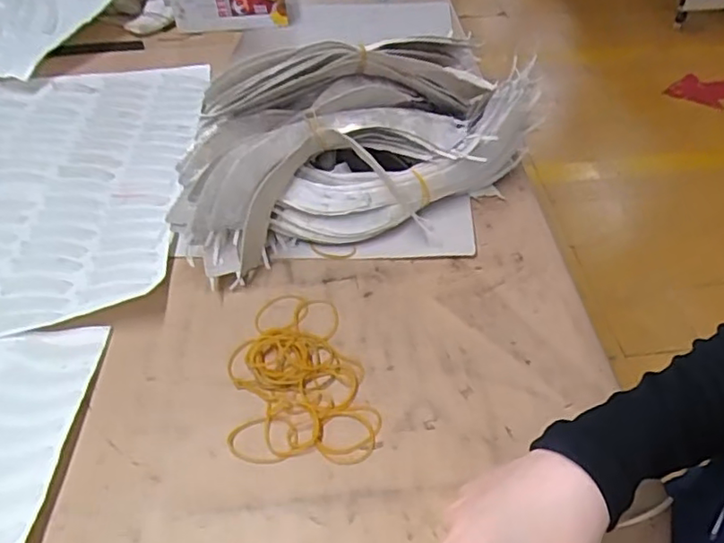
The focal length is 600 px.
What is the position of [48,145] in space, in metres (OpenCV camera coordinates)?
(-0.338, -0.135, 0.686)

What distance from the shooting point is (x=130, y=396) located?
1.457ft

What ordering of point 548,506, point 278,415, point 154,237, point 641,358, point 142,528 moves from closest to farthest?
1. point 548,506
2. point 142,528
3. point 278,415
4. point 154,237
5. point 641,358

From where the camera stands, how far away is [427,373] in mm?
444

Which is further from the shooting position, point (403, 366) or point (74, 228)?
point (74, 228)

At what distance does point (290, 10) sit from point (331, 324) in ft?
2.206

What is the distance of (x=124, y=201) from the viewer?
61.1cm

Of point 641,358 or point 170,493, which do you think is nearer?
point 170,493

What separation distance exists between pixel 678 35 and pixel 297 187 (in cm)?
252.6

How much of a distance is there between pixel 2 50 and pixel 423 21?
1.949ft

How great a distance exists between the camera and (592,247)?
5.366 ft

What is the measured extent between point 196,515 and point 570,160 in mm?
1738

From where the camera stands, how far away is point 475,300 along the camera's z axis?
0.492m

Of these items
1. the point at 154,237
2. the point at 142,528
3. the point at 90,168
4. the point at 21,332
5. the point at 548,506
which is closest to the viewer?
the point at 548,506

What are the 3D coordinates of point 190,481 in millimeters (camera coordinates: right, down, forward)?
(-111, 137, 392)

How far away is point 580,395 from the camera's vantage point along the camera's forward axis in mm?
420

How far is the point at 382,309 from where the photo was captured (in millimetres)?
490

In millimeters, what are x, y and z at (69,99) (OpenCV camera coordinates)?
(-350, -205, 762)

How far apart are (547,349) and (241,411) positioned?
23.4 cm

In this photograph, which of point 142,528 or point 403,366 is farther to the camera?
point 403,366

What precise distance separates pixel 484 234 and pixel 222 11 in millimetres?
549

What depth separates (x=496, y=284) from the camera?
50.3cm

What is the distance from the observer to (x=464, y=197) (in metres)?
0.585
